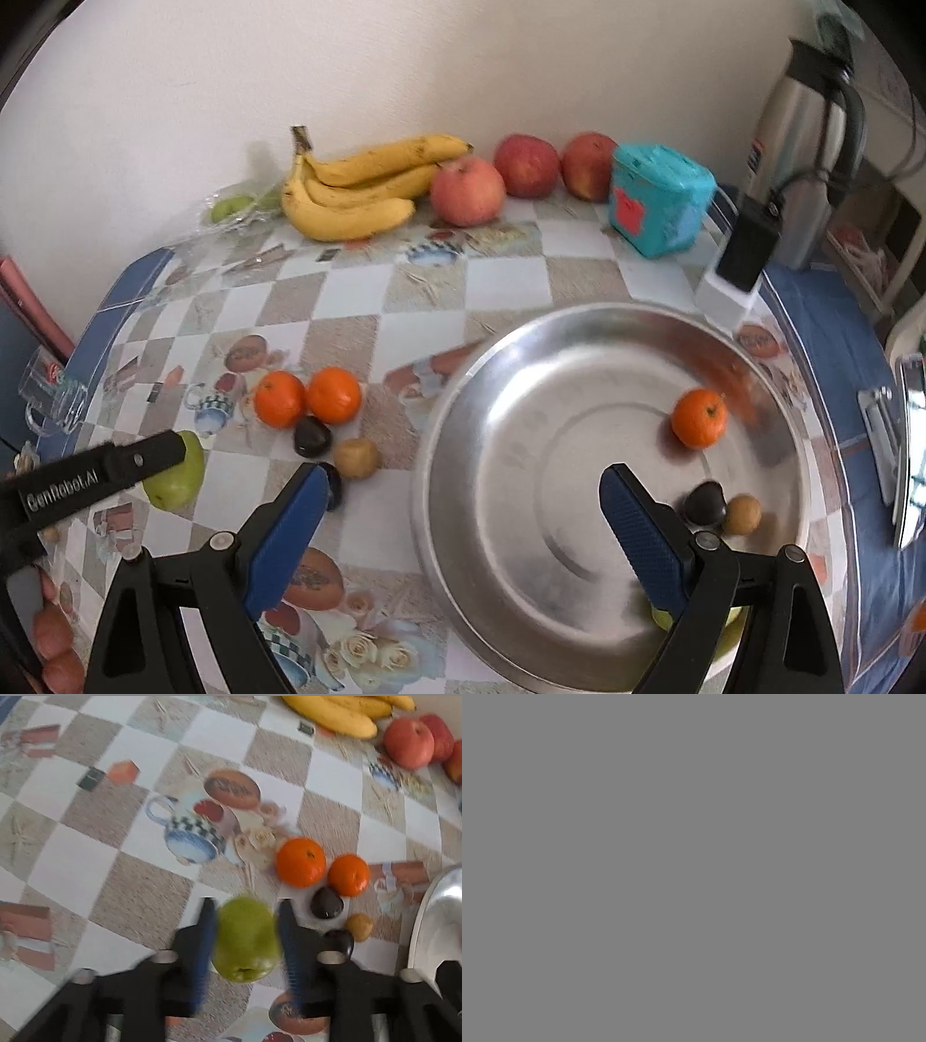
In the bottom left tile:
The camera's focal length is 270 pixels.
Would the dark plum located at (326,903) make it through a 5 centimeters-wide passage?
yes
Which is further into the scene, the green apple located at (247,945) or the checked tablecloth located at (97,805)?
checked tablecloth
